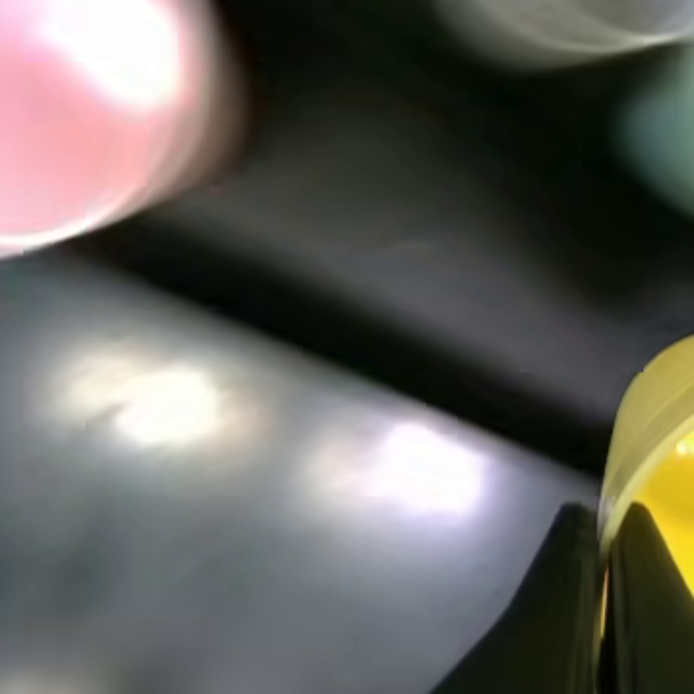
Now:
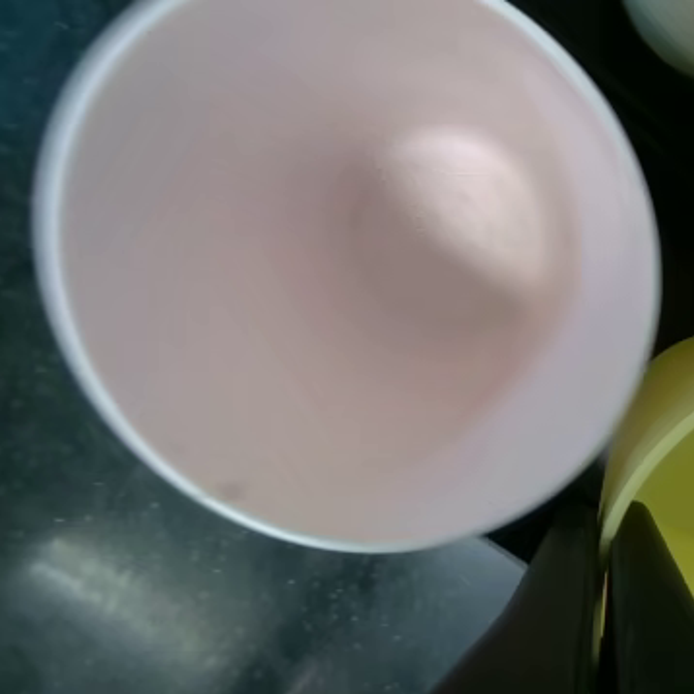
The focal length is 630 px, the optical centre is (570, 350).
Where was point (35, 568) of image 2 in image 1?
out of view
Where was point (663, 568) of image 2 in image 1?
on the gripper
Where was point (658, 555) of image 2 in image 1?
on the gripper
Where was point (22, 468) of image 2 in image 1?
out of view
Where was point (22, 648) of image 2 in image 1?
out of view
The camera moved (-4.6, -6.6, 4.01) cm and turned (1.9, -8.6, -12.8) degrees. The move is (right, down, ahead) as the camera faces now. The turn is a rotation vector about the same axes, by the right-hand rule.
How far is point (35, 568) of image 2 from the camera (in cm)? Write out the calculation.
In image 1: out of view, so can't triangulate
Depth ~ 17.7 cm
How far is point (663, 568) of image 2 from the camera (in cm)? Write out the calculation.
In image 1: it moves with the camera, so can't triangulate
Depth ~ 8.1 cm
